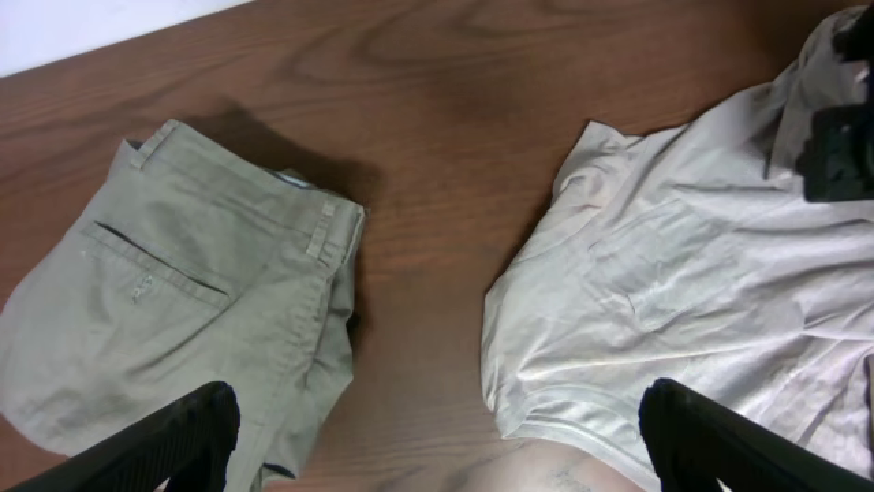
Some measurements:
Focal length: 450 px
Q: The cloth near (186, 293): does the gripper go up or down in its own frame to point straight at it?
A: Down.
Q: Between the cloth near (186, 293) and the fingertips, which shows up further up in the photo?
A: The cloth near (186, 293).
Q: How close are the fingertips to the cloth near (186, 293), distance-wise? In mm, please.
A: Approximately 310 millimetres.
